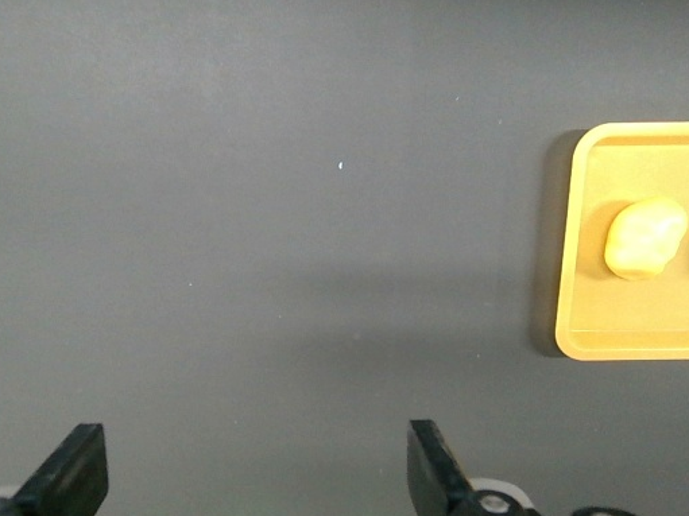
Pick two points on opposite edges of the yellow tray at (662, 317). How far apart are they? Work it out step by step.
Physical size ≈ 26.6 cm
Edges: (637, 123), (637, 359)
Apparent size = 359 - 123 = 236 px
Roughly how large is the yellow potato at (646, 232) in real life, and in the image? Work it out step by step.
Physical size ≈ 9.3 cm
Edges: (624, 278), (664, 197)
Apparent size = √((664 - 624)² + (278 - 197)²) = 90 px
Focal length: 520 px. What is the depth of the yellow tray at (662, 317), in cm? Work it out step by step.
Depth = focal length · physical size / apparent size = 520 · 26.6 / 236 = 58.6 cm
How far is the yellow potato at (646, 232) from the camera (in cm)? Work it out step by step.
Depth = focal length · physical size / apparent size = 520 · 9.3 / 90 = 53.7 cm
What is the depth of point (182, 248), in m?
0.601
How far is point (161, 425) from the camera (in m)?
0.653
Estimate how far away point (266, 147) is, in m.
0.573
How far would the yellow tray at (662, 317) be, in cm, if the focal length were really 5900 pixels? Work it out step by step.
Depth = focal length · physical size / apparent size = 5900 · 26.6 / 236 = 665.0 cm
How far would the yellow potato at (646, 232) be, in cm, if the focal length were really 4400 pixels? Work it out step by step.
Depth = focal length · physical size / apparent size = 4400 · 9.3 / 90 = 454.7 cm
